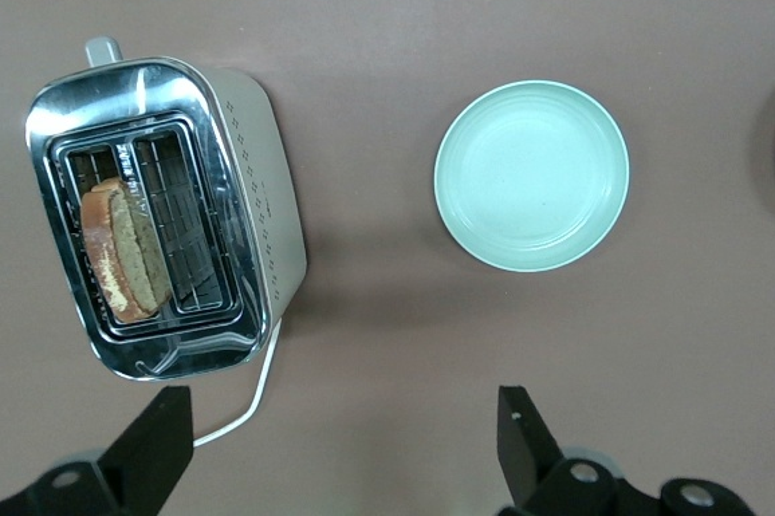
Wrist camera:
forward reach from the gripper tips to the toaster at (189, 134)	22 centimeters
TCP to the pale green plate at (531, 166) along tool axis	39 centimeters
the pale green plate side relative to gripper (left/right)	right
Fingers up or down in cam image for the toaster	up
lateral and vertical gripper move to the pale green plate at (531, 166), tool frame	17 centimeters to the right; 6 centimeters up
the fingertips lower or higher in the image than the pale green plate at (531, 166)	lower
